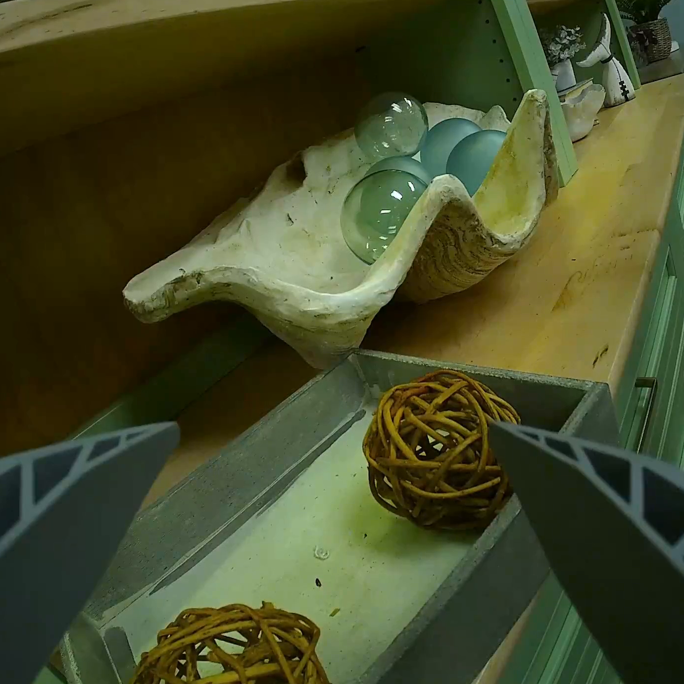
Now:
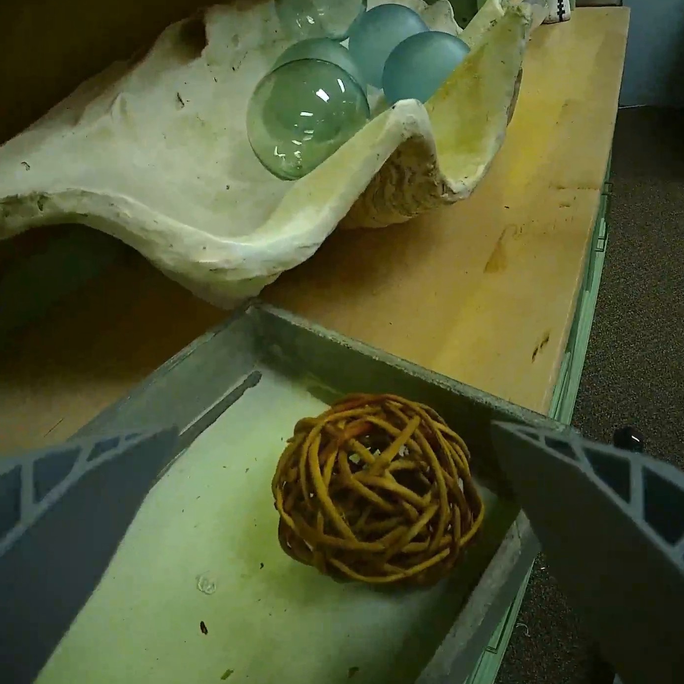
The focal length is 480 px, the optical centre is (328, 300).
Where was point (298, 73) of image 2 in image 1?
[376, 183]
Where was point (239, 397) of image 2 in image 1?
[348, 429]
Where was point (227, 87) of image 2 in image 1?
[325, 206]
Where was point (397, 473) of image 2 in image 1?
[449, 415]
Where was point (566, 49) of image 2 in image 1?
[631, 123]
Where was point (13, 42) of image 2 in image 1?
[163, 193]
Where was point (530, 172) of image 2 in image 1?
[594, 229]
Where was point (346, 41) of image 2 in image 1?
[416, 155]
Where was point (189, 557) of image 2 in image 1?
[308, 537]
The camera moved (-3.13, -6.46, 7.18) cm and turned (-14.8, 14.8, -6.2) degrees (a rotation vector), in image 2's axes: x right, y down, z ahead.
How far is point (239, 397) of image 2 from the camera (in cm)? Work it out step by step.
Match in image 1: (348, 429)
Lens distortion: small
Without the rotation = (348, 429) rotated by (14.8, -14.8, 6.2) degrees = (216, 298)
Disparity in y = 298 - 397 = -99 px
Pixels from centre = 298 - 300 = -2 px
Depth = (focal length * move down - pixels from centre * move ahead) / disparity = (480 * (-6.46) - (-2) * 7.18) / (-99) = (-3100.8 - (-14.36)) / (-99) = -3086.44 / (-99) = 31.2 cm
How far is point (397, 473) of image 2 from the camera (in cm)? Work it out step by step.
Match in image 1: (449, 415)
Lens distortion: small
Without the rotation = (449, 415) rotated by (14.8, -14.8, 6.2) degrees = (315, 292)
Disparity in y = 292 - 473 = -181 px
Pixels from centre = 292 - 300 = -8 px
Depth = (focal length * move down - pixels from centre * move ahead) / disparity = (480 * (-6.46) - (-8) * 7.18) / (-181) = (-3100.8 - (-57.44)) / (-181) = -3043.36 / (-181) = 16.8 cm
